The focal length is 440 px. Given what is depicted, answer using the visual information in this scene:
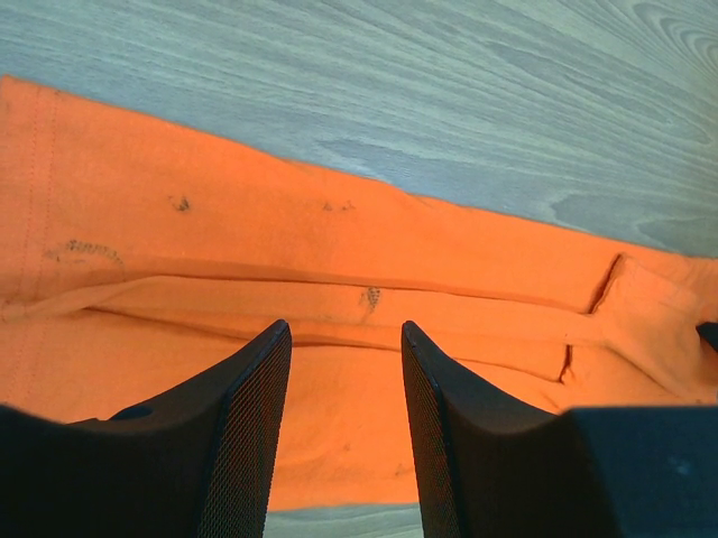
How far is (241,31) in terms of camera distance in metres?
0.227

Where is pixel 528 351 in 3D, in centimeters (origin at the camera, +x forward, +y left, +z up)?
(33.8, -12.9, -6.0)

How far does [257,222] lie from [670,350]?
391 mm

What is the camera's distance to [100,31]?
7.92 inches

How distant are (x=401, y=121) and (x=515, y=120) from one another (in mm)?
94

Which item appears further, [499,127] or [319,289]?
[499,127]

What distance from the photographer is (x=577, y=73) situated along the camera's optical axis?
0.330 meters

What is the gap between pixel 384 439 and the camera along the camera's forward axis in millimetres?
291

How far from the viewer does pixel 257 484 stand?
0.099 m

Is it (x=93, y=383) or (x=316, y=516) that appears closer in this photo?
(x=93, y=383)

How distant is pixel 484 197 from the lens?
0.306 meters

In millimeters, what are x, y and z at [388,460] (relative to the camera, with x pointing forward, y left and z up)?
(294, -18, -125)

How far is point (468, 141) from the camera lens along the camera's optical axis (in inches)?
11.61

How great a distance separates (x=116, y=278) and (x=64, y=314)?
27 millimetres

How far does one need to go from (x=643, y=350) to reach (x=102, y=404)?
409 millimetres

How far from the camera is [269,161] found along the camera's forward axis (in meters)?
0.239

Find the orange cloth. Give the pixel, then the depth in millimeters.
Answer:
(337, 247), 262 millimeters
